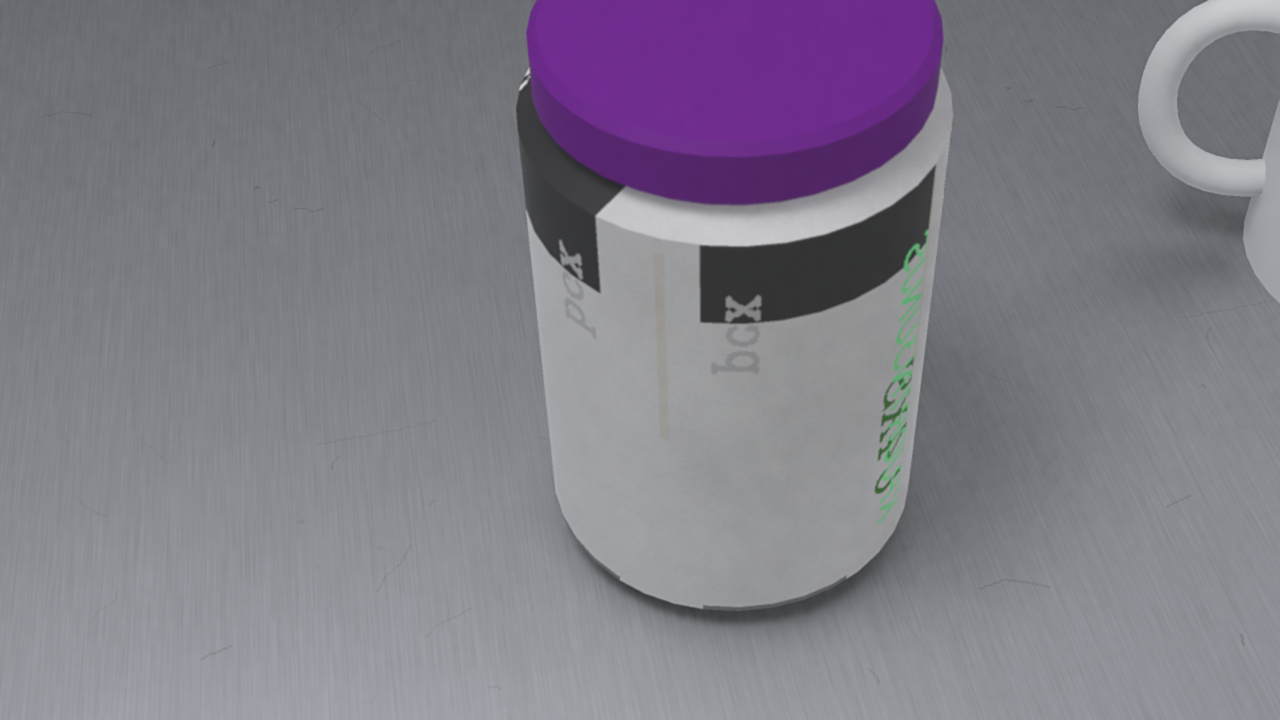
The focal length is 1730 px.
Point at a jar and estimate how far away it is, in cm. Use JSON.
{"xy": [733, 280], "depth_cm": 32.3}
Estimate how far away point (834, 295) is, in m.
0.331
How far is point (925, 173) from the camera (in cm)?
32.9
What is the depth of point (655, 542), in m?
0.385
